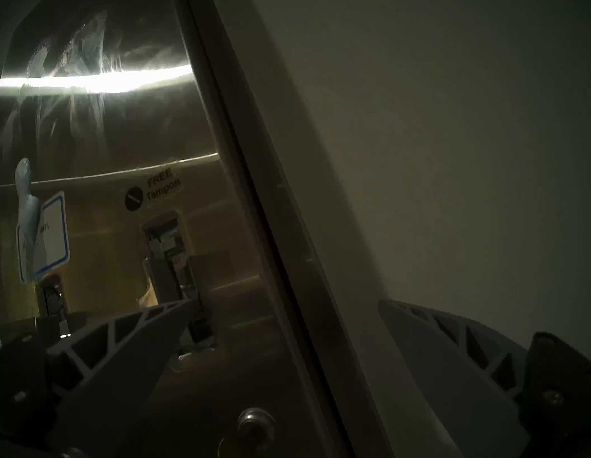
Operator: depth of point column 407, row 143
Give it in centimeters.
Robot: Roughly 19 centimeters.
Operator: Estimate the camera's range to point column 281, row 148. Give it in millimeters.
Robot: Roughly 208 millimeters.
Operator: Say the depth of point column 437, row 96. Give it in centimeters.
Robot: Roughly 19 centimeters.
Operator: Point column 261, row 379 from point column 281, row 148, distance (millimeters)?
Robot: Roughly 158 millimeters.
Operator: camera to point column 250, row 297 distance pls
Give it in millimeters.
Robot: Roughly 143 millimeters.
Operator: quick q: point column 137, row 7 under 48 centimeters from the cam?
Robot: Yes.
